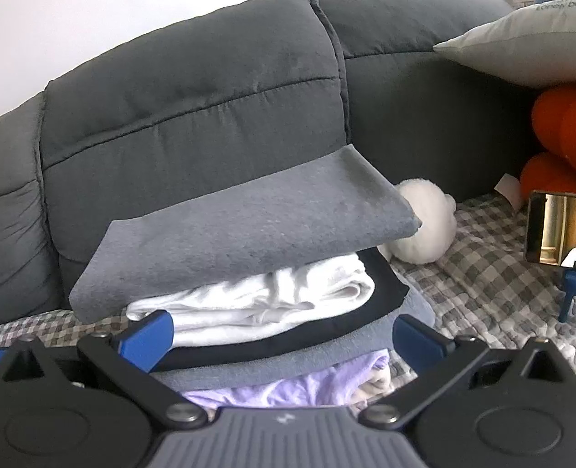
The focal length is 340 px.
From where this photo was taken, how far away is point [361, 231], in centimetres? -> approximately 23 centimeters
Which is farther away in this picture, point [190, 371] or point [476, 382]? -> point [190, 371]
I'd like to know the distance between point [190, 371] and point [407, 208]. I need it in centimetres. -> approximately 22 centimeters
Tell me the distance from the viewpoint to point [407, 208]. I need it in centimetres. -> approximately 23 centimeters
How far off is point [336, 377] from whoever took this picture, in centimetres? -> approximately 27 centimeters
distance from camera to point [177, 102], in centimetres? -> approximately 50 centimeters
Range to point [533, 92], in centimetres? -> approximately 47 centimeters
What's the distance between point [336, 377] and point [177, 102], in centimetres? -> approximately 47 centimeters
